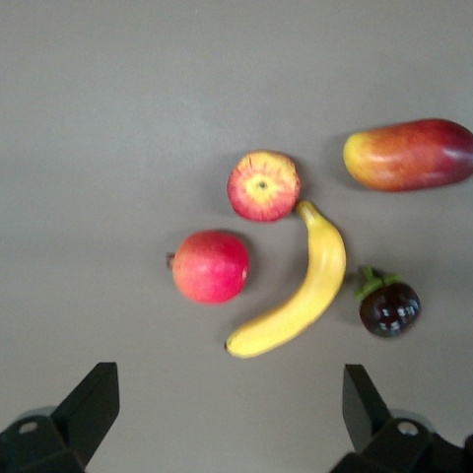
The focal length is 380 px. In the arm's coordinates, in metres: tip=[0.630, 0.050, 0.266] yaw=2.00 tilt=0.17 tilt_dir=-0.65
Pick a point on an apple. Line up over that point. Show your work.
Apple: at (263, 184)
Spot straight below the gripper: (282, 254)
Offset right in the image ≈ -0.011 m
Offset up in the image ≈ 0.080 m
Image right, in the arm's axes = (cos(yaw), sin(yaw)) = (cos(2.00), sin(2.00)) = (-0.416, 0.909)
Image up, in the arm's axes = (-sin(yaw), cos(yaw)) = (-0.909, -0.416)
Move = offset right × image right + offset up × image up = -0.011 × (-0.416, 0.909) + 0.080 × (-0.909, -0.416) = (-0.068, -0.043) m
New position = tip + move = (0.630, 0.050) + (-0.068, -0.043) = (0.562, 0.007) m
Distance to move = √((-0.068)² + (-0.043)²) = 0.080 m
Already lined up (within 0.02 m)? 0.080 ≥ 0.02, so no
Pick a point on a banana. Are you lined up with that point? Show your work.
Banana: at (283, 322)
Spot straight below the gripper: (282, 254)
Offset right in the image ≈ 0.004 m
Offset up in the image ≈ -0.067 m
Image right, in the arm's axes = (cos(yaw), sin(yaw)) = (cos(2.00), sin(2.00)) = (-0.416, 0.909)
Image up, in the arm's axes = (-sin(yaw), cos(yaw)) = (-0.909, -0.416)
Move = offset right × image right + offset up × image up = 0.004 × (-0.416, 0.909) + (-0.067) × (-0.909, -0.416) = (0.059, 0.032) m
New position = tip + move = (0.630, 0.050) + (0.059, 0.032) = (0.689, 0.082) m
Distance to move = √(0.059² + 0.032²) = 0.067 m
Lined up (within 0.02 m)? 0.067 ≥ 0.02, so no
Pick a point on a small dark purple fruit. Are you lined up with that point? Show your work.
Small dark purple fruit: at (390, 304)
Spot straight below the gripper: (282, 254)
Offset right in the image ≈ 0.110 m
Offset up in the image ≈ -0.039 m
Image right, in the arm's axes = (cos(yaw), sin(yaw)) = (cos(2.00), sin(2.00)) = (-0.416, 0.909)
Image up, in the arm's axes = (-sin(yaw), cos(yaw)) = (-0.909, -0.416)
Move = offset right × image right + offset up × image up = 0.110 × (-0.416, 0.909) + (-0.039) × (-0.909, -0.416) = (-0.010, 0.116) m
New position = tip + move = (0.630, 0.050) + (-0.010, 0.116) = (0.620, 0.166) m
Distance to move = √((-0.010)² + 0.116²) = 0.116 m
Lined up (within 0.02 m)? 0.116 ≥ 0.02, so no
